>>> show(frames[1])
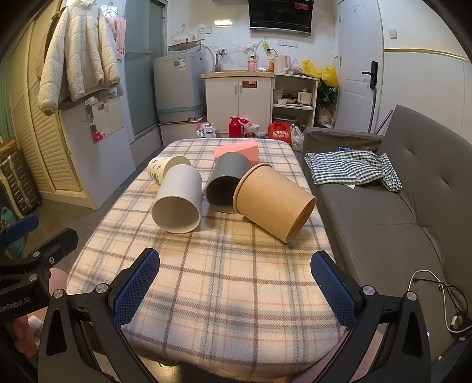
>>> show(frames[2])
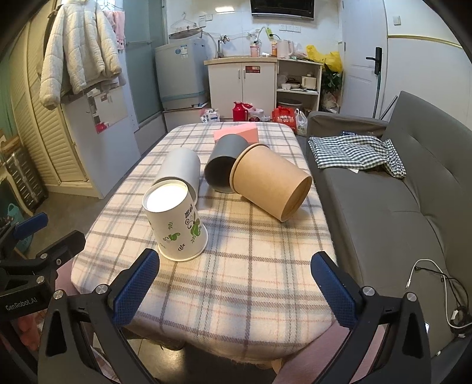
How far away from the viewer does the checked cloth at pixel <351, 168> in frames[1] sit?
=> 30.5 in
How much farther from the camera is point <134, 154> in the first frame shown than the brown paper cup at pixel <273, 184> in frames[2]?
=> 52.0 in
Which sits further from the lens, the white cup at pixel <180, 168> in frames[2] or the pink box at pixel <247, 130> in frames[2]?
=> the pink box
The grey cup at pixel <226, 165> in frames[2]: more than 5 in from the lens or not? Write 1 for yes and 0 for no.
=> 1
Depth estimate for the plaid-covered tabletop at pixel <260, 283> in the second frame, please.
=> 7.4 in
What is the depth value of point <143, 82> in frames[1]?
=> 57.0 in
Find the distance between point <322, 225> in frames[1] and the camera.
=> 10.7 in
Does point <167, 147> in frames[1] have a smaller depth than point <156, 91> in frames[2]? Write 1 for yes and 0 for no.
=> 1
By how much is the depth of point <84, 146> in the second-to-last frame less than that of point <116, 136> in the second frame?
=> 12.0 in
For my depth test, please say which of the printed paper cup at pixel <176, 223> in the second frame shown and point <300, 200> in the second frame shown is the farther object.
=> point <300, 200> in the second frame shown
